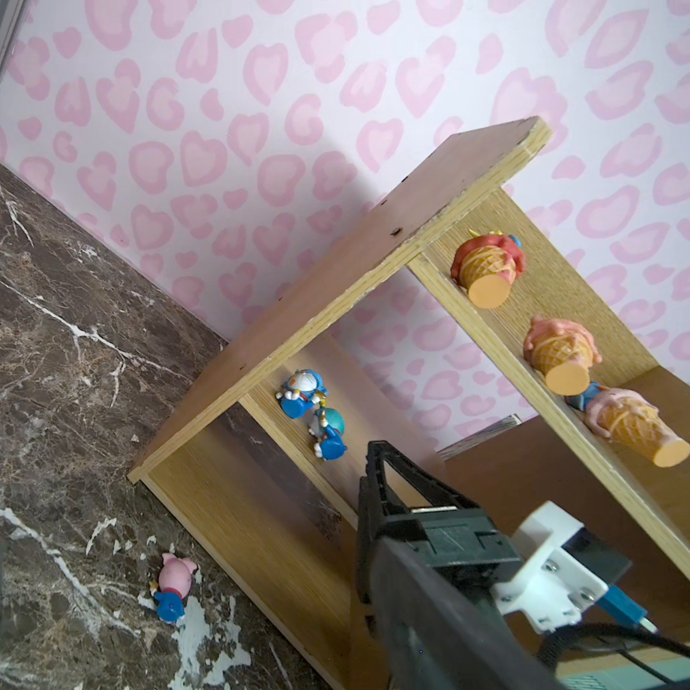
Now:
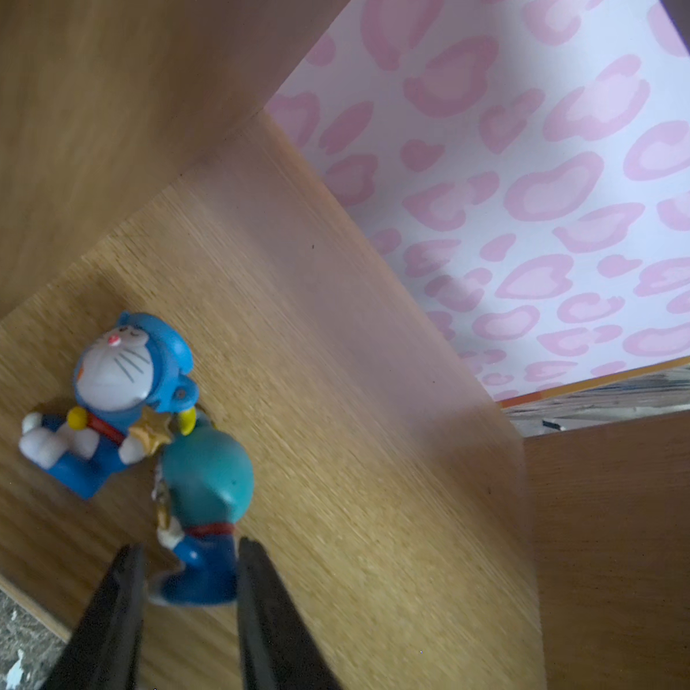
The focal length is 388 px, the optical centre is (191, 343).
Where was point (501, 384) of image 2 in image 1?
hidden
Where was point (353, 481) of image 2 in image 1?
[364, 441]
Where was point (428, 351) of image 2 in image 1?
[385, 406]
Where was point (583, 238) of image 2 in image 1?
[460, 361]
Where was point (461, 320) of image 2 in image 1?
[405, 416]
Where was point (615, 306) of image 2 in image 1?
[491, 403]
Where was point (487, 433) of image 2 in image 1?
[422, 450]
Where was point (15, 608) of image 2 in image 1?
[192, 541]
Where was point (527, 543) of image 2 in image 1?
hidden
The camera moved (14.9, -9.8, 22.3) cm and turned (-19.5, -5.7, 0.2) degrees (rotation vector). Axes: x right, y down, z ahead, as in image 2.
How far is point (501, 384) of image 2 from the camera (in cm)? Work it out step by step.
In image 1: hidden, so can't triangulate
Depth by eye ≈ 61.1 cm
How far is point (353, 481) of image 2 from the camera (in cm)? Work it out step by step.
In image 1: (364, 441)
Lens distortion: small, but non-square pixels can throw off triangulation
Depth by eye ≈ 17.1 cm
